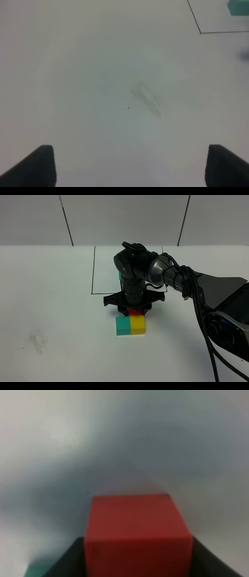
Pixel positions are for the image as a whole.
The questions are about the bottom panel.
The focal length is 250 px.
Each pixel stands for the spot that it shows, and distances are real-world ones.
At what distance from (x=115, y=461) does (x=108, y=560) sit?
0.165 feet

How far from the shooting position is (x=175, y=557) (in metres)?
0.103

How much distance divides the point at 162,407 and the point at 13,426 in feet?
0.236

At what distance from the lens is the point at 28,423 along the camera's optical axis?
0.122 m

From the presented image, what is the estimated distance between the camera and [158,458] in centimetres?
12.9

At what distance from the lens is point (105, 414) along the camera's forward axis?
0.121 metres

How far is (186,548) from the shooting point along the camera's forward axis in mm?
102

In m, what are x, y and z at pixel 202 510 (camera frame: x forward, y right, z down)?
(0.139, 0.042, 0.015)

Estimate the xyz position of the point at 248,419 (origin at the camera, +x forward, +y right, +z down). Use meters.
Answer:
(0.122, 0.059, -0.030)

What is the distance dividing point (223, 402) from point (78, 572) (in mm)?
100

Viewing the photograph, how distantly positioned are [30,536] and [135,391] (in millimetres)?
96

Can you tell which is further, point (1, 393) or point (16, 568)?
point (16, 568)

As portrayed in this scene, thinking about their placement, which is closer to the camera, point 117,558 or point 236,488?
point 117,558

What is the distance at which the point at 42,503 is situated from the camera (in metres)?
0.136

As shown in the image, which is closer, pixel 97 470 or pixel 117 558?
pixel 117 558

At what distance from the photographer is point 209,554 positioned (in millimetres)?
103

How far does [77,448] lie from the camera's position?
126 millimetres

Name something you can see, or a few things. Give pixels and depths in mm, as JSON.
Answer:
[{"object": "red cube", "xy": [137, 539], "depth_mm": 99}]
